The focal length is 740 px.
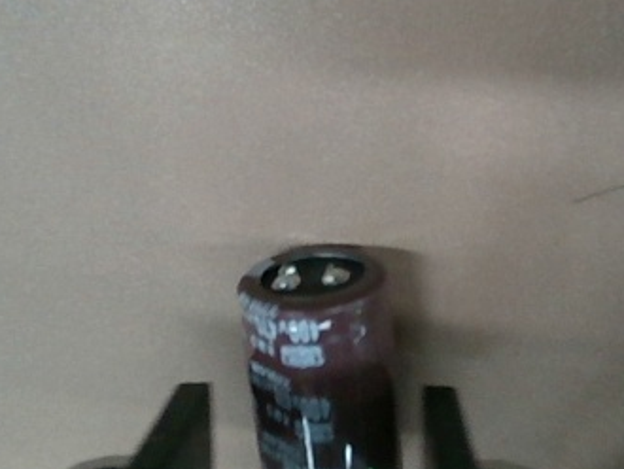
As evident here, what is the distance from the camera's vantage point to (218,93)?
0.156 m

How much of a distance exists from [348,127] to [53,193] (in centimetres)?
7.2

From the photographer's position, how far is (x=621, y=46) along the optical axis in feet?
0.439

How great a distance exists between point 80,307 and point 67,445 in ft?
0.136

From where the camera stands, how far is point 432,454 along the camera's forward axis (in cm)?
13.6

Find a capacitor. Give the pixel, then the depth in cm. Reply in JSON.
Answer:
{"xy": [320, 409], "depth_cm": 14.4}

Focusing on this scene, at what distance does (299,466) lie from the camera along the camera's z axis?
149mm

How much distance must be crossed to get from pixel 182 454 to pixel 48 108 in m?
0.081

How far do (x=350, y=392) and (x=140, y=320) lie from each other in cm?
6.2

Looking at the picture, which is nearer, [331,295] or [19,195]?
[331,295]

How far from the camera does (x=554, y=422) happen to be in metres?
0.165

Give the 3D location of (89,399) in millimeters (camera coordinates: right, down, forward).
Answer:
(-56, 42, 194)

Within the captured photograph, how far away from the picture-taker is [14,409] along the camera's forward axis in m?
0.201

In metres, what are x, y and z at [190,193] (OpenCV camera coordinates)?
(-0.027, -0.009, 0.166)

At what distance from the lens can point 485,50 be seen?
0.459ft

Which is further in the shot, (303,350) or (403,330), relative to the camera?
(403,330)

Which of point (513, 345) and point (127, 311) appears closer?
point (513, 345)

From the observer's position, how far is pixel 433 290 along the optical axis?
0.161 meters
